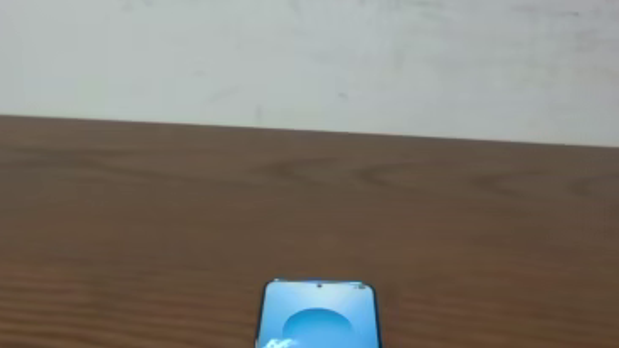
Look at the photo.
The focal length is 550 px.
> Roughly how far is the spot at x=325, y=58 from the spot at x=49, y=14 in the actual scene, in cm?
28.6 cm
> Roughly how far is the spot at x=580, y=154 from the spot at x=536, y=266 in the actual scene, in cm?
24.0 cm
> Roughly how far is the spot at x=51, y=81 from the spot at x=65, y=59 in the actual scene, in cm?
3.1 cm
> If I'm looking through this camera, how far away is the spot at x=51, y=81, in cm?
60.0 cm
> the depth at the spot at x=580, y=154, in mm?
599 mm
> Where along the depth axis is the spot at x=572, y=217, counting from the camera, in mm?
481 mm
